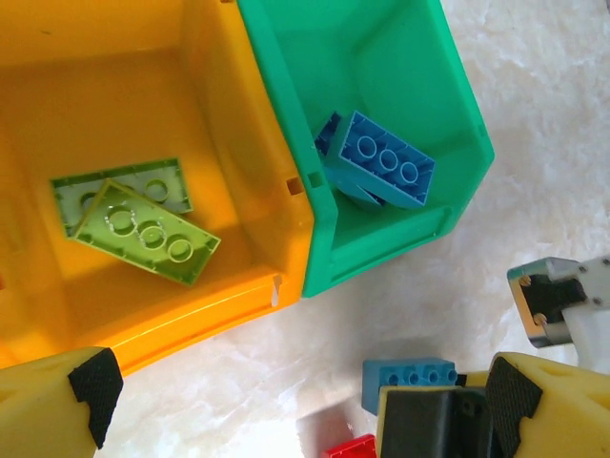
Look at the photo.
> Taking 450 mm as the threshold, is the spot at pixel (37, 113) beyond it from the camera? (Y/N)
N
> depth from camera for the spot at pixel (479, 334)
(Unit: millimetres) Reply in plain English.
Seen from the camera, the spot at pixel (479, 334) lies at a depth of 298 mm.
> the spot at pixel (198, 115) further from lens than the spot at pixel (608, 322)
(Y/N)
Y
> Of the spot at pixel (332, 134) and the spot at pixel (429, 328), which one is farther from the camera? Reply in plain English.
Ranking the spot at pixel (429, 328) and the spot at pixel (332, 134) by depth, the farther comes out as the spot at pixel (429, 328).
> Could you estimate how far the spot at pixel (510, 423) is from the camera (millimetres)? Reply in plain English.
Seen from the camera, the spot at pixel (510, 423) lies at a depth of 85 mm.
